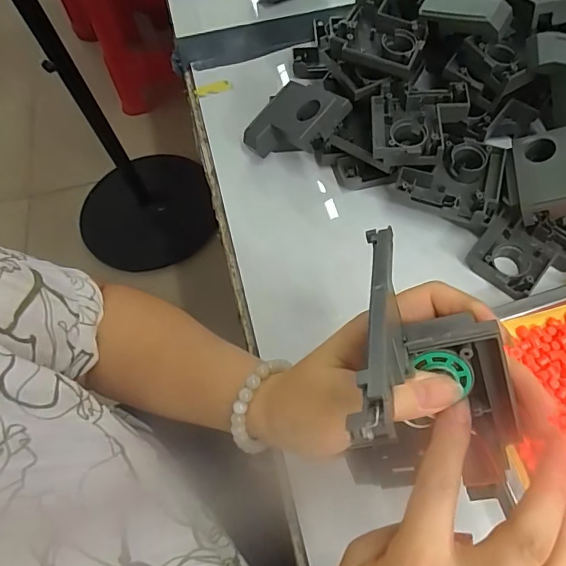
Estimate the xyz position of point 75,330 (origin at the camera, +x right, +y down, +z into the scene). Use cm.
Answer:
(-12.5, 2.8, 30.9)

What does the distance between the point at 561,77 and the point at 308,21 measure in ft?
0.999

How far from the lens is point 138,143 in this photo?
1719mm

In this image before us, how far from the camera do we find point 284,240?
406 mm

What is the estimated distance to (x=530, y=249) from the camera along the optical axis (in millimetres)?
367

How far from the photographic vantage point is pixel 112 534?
9.00 inches

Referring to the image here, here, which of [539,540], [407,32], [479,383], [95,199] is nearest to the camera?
[539,540]

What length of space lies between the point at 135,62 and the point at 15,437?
1660 mm

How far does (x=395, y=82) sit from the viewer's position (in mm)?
392

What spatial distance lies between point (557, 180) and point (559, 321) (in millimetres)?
110

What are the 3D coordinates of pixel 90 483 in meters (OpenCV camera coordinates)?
(-0.084, 0.090, 0.228)

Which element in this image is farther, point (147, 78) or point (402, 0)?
point (147, 78)

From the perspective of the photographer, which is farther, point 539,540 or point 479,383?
point 479,383

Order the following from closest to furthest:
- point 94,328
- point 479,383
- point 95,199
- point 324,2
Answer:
point 479,383 → point 94,328 → point 324,2 → point 95,199

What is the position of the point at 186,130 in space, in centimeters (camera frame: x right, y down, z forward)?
(-31.4, -52.9, 159.9)

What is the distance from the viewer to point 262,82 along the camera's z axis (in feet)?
1.582

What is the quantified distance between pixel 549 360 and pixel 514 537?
19.3cm

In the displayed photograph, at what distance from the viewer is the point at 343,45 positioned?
38.5 cm

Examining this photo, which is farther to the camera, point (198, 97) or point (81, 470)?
point (198, 97)

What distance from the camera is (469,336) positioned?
0.179m

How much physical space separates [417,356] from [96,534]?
6.45 inches

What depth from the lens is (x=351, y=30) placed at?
1.264ft

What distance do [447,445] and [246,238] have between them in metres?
0.263
